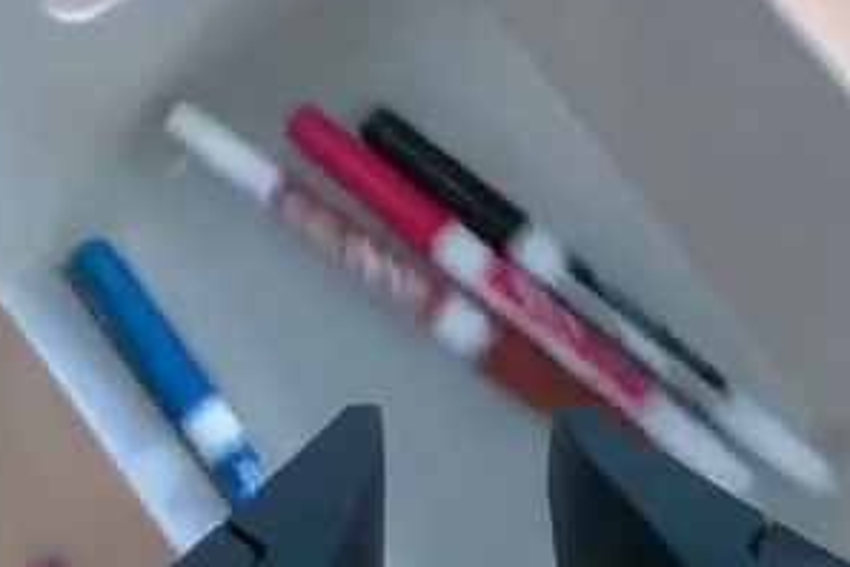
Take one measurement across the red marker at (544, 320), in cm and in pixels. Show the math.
True size ≈ 13.0 cm
Endpoints: (294, 119), (749, 485)
Size in pixels = sqrt((749 - 294)^2 + (485 - 119)^2) = 584 px
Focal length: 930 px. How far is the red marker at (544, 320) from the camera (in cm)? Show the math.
Distance from the camera = focal length * true size / size in pixels = 930 * 13.0 / 584 = 20.7 cm
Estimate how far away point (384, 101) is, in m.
0.219
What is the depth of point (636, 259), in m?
0.216
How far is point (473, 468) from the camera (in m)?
0.207
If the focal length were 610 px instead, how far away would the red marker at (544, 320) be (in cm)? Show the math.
Distance from the camera = focal length * true size / size in pixels = 610 * 13.0 / 584 = 13.6 cm
